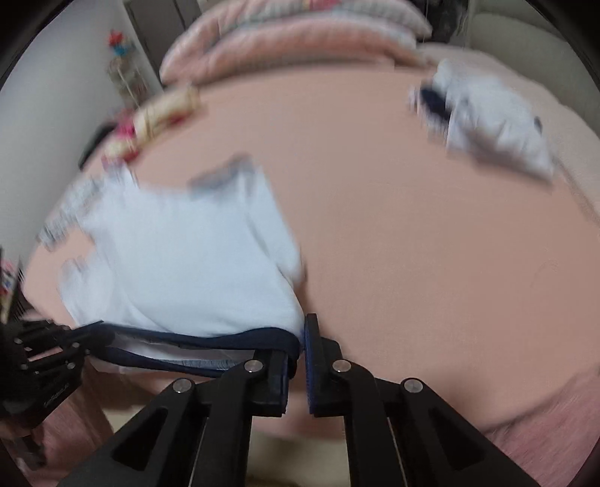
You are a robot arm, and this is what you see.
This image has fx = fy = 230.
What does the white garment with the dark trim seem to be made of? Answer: It seems to be made of soft fabric.
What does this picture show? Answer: A blurry view of a bed with clothing lying on it and black gripper jaws at the lower edge of the frame.
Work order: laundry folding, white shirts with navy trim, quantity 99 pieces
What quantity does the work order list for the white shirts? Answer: The work order lists 99 pieces.
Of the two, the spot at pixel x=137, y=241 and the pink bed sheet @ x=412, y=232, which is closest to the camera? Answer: the pink bed sheet @ x=412, y=232
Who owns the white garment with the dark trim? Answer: Can't tell from the photo.
